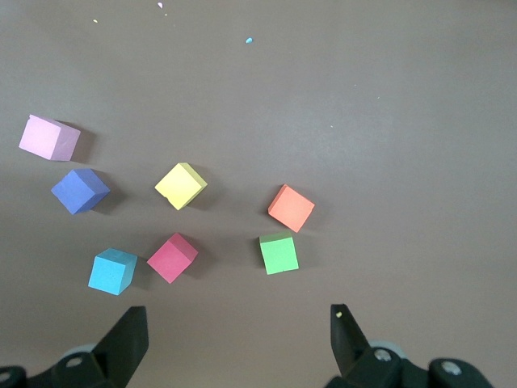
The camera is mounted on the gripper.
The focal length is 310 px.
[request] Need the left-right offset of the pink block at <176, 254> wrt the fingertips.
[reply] 13.6 cm left.
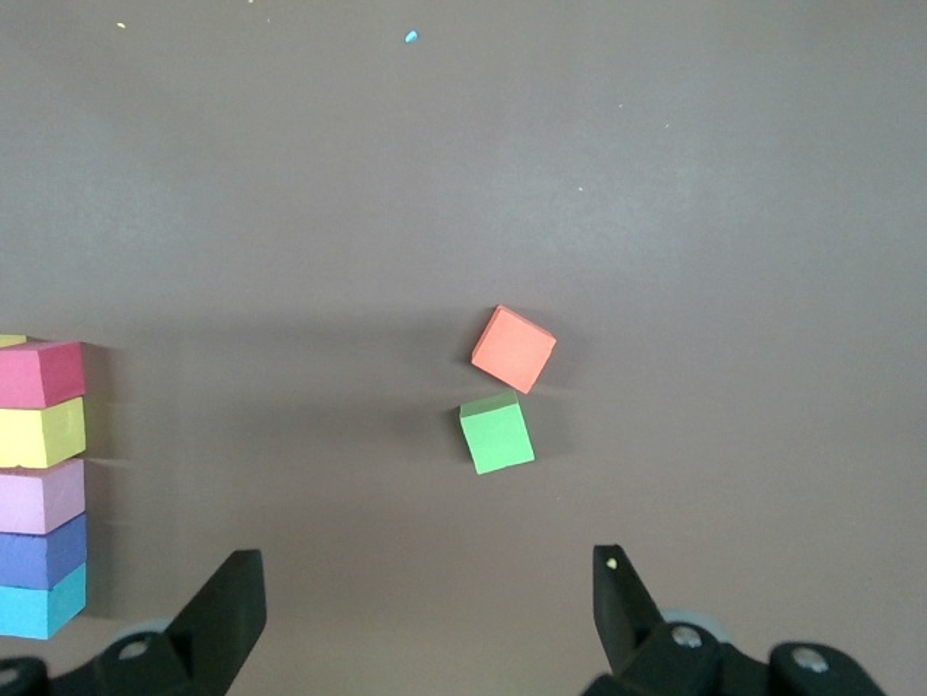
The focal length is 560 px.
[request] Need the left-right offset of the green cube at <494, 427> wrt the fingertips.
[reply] 4.1 cm right.
